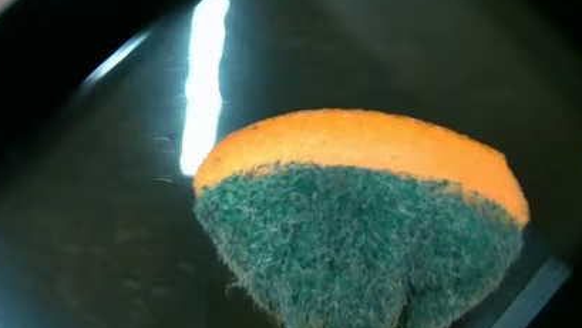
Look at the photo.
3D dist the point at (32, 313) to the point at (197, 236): 2.3 inches
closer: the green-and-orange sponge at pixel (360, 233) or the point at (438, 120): the green-and-orange sponge at pixel (360, 233)
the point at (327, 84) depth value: 6.6 inches
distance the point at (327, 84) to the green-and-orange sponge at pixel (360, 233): 4.3 inches
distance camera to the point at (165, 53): 6.7 inches
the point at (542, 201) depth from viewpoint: 6.4 inches
